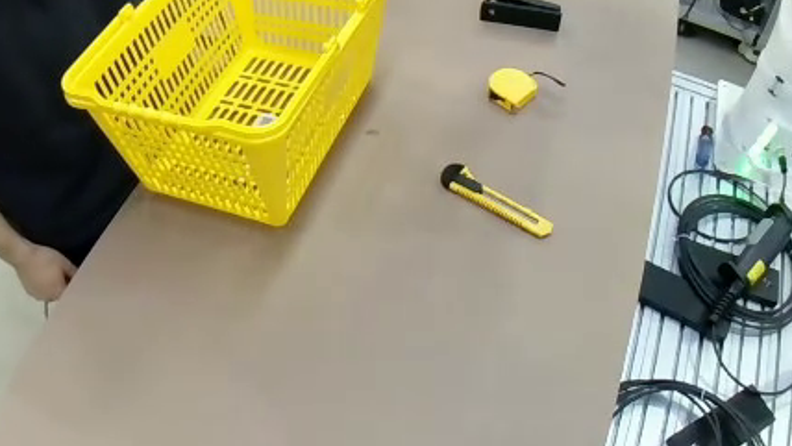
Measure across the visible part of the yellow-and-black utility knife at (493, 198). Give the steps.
Real span ≈ 14.3 cm
Edges: (443, 171), (553, 230)
Apparent span = sqrt((553 - 443)^2 + (230 - 171)^2) = 125 px
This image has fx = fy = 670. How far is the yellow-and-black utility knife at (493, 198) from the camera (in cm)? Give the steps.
Depth = focal length * real span / apparent span = 670 * 14.3 / 125 = 76.6 cm
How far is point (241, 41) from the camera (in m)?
0.859
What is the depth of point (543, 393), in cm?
64.2
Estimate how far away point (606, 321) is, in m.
0.684
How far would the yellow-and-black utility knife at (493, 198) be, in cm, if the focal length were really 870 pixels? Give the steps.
Depth = focal length * real span / apparent span = 870 * 14.3 / 125 = 99.5 cm
